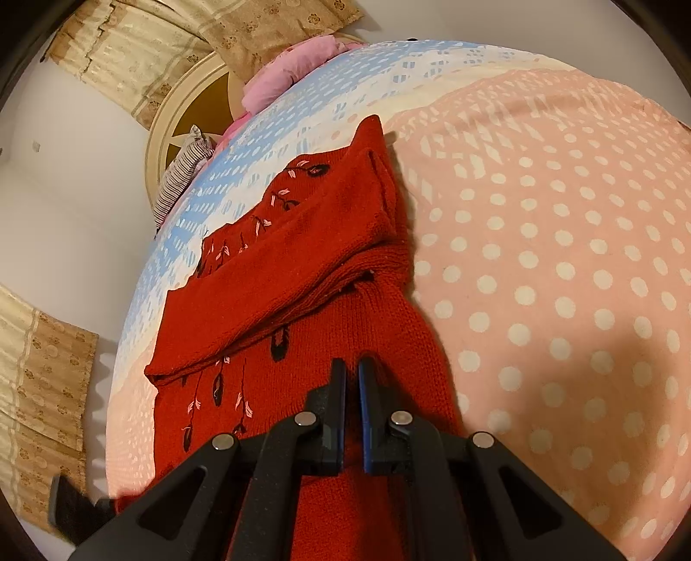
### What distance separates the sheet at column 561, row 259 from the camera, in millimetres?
92

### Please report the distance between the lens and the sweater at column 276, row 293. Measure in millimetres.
172

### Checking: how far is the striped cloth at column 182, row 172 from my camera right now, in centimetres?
119.5

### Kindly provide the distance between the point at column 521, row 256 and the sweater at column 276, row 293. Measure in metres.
0.146

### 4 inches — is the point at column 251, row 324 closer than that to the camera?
nope

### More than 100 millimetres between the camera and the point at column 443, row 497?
nope

